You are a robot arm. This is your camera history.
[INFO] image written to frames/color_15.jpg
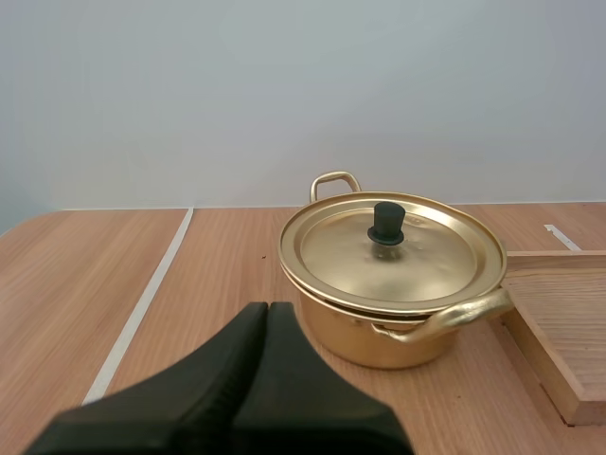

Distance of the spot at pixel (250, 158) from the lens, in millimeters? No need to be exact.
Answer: 460 millimetres
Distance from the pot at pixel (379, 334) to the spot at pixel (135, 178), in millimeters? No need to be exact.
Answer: 381 millimetres
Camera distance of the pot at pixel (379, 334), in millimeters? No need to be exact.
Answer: 230 millimetres
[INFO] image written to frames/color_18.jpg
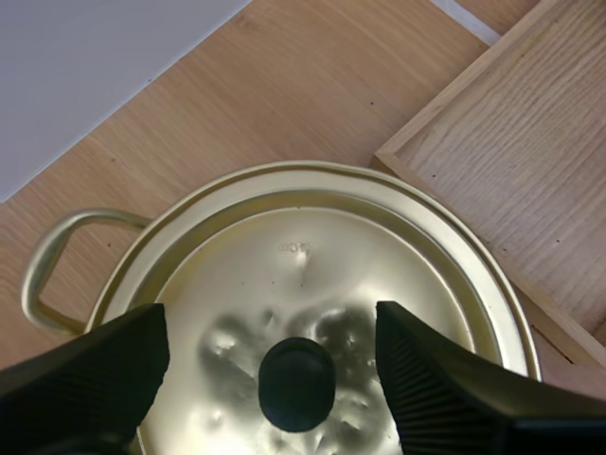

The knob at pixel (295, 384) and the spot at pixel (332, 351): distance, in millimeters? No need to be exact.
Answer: 29 millimetres
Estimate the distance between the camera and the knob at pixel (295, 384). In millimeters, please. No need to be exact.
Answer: 109 millimetres
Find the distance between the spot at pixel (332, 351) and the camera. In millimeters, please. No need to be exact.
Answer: 135 millimetres
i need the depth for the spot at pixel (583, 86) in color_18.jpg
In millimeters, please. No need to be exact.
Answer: 230 millimetres
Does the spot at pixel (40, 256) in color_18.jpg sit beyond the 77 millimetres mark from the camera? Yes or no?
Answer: Yes
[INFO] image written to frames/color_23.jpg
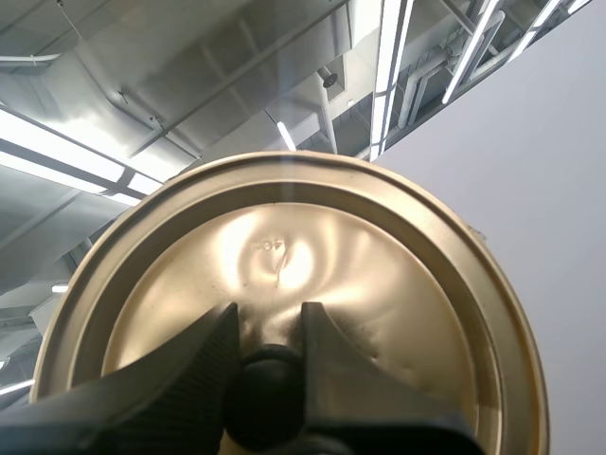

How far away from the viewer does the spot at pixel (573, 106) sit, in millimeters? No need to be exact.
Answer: 389 millimetres
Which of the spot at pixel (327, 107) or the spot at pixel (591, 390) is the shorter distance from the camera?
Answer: The spot at pixel (591, 390)
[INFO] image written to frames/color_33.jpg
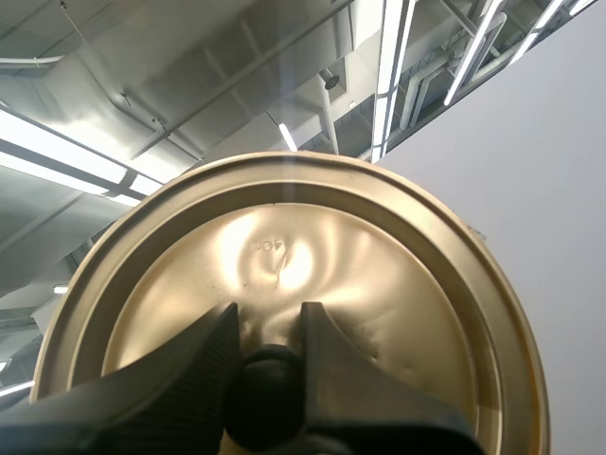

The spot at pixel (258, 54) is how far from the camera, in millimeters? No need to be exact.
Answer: 1727 millimetres
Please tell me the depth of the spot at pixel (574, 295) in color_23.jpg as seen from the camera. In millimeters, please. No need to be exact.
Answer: 377 millimetres
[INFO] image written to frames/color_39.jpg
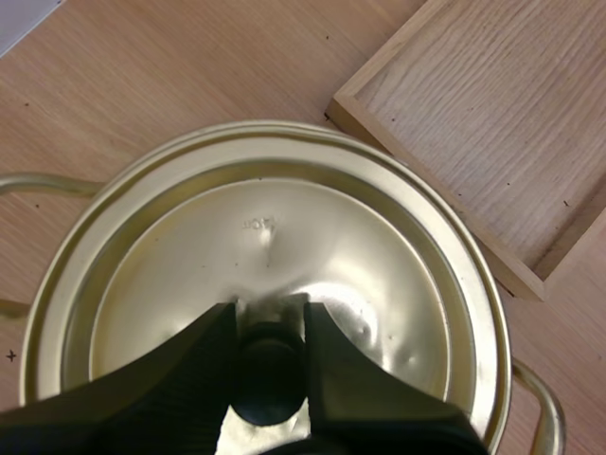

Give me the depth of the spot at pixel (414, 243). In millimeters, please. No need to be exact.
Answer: 141 millimetres
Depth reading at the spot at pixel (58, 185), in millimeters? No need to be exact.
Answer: 128 millimetres
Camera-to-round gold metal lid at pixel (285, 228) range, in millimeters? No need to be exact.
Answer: 138 millimetres
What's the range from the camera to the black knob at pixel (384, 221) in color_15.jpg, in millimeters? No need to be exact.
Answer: 268 millimetres
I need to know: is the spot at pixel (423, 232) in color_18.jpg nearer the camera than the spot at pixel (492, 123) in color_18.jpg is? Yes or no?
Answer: Yes
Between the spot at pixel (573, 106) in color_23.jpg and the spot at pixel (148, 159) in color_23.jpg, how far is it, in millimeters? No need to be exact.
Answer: 1921 millimetres
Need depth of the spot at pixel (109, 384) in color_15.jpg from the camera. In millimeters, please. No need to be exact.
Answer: 260 millimetres
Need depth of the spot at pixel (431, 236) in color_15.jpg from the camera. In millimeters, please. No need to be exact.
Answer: 292 millimetres
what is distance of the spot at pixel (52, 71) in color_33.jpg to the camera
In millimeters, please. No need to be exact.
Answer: 1392 millimetres
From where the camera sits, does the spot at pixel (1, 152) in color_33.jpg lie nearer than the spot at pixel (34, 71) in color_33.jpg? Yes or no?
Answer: Yes
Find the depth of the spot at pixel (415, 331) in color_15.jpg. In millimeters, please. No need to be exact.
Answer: 216 millimetres
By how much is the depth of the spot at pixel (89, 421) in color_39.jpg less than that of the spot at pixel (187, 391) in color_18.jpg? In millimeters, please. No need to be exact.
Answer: 82 millimetres
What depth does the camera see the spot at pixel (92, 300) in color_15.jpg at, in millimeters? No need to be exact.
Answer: 338 millimetres
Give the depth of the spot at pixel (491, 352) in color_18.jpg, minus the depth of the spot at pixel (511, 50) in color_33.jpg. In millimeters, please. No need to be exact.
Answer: -2785 millimetres
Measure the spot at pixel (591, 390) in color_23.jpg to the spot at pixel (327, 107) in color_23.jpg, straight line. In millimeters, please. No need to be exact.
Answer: 2549 millimetres
